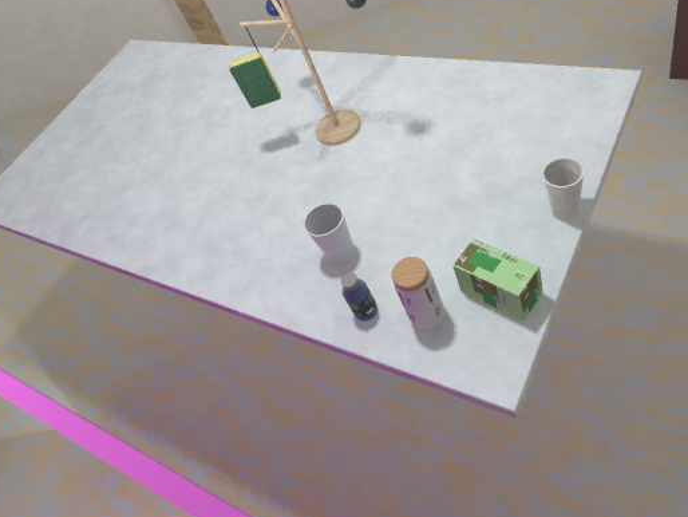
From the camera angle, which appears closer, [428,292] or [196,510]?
[196,510]

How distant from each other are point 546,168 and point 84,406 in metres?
2.058

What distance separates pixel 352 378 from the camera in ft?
6.862

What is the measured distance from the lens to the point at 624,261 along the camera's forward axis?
2.017 m

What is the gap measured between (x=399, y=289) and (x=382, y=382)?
113.3 cm

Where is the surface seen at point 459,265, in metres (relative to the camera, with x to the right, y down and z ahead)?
(0.195, 0.012, 1.015)

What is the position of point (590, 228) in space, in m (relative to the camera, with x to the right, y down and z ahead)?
(0.876, -0.107, 2.131)

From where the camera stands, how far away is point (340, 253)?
1.173 metres

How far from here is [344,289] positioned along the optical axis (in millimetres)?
1053

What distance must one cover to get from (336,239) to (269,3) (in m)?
0.589

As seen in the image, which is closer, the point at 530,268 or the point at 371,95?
the point at 530,268

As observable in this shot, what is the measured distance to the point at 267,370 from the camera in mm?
2222

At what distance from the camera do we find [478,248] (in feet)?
3.356

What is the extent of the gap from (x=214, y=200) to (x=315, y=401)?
926mm

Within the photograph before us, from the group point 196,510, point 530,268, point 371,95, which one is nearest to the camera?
point 196,510

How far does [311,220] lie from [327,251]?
0.221 ft

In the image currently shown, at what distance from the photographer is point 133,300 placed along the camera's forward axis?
2.650m

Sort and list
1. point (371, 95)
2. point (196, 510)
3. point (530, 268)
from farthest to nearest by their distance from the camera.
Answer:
point (371, 95) → point (530, 268) → point (196, 510)

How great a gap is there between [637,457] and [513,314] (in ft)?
3.146

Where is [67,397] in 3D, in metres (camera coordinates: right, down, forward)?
(-1.110, 0.556, 2.451)

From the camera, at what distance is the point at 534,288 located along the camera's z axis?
0.988m

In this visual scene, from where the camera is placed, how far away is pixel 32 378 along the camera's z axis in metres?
2.572
